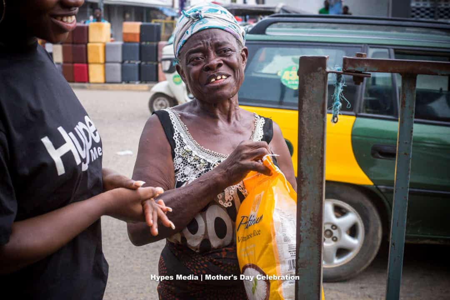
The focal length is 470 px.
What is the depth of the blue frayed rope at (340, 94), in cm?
131.8
